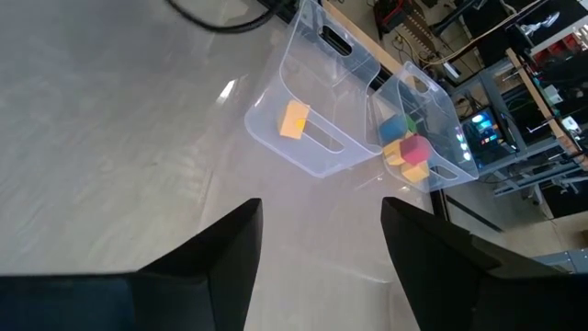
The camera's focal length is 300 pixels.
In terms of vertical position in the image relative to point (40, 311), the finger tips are further up.
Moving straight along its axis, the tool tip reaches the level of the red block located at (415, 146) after 31.3 cm.
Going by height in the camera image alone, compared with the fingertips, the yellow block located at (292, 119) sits higher.
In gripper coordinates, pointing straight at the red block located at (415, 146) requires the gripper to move down.
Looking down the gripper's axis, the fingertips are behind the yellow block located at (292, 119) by 19.5 cm.
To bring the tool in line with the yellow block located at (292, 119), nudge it left.
